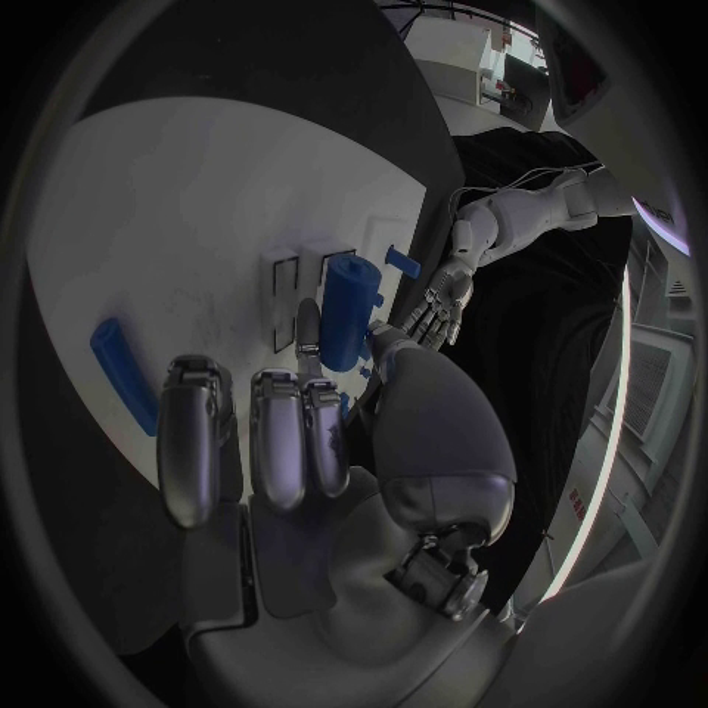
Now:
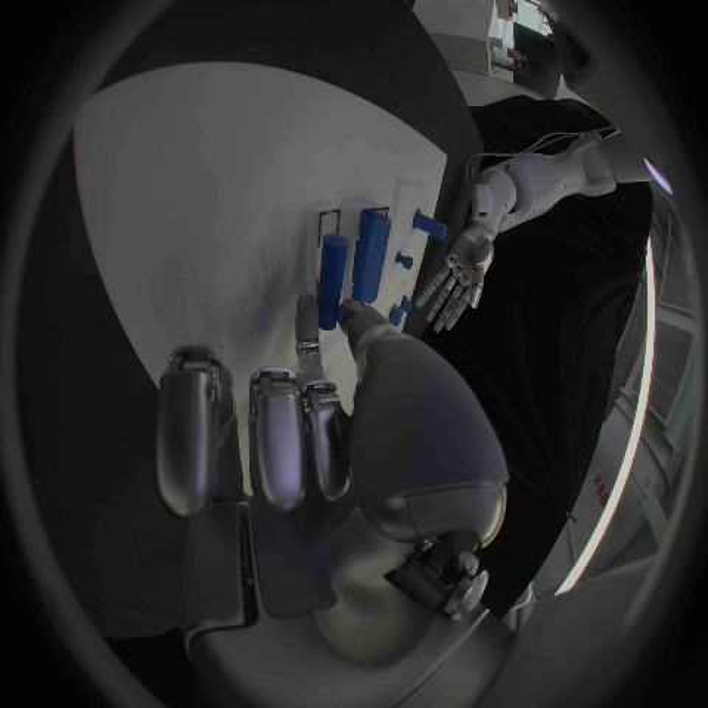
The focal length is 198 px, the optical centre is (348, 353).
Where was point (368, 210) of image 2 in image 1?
[330, 255]
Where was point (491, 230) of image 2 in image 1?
[471, 266]
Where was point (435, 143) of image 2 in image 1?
[414, 176]
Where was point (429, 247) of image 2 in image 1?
[402, 285]
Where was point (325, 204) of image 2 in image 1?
[282, 249]
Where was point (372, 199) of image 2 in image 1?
[338, 239]
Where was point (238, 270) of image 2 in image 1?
[185, 324]
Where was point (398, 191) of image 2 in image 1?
[371, 227]
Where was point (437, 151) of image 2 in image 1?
[415, 184]
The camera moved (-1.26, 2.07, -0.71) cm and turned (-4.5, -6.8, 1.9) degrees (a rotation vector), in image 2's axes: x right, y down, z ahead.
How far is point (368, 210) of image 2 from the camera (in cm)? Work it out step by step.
Same point in image 1: (330, 255)
Lens distortion: too large to triangulate
Estimated depth ≈ 13.3 cm
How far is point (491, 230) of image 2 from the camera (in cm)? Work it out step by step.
Same point in image 1: (471, 266)
Lens distortion: too large to triangulate
Estimated depth ≈ 31.6 cm
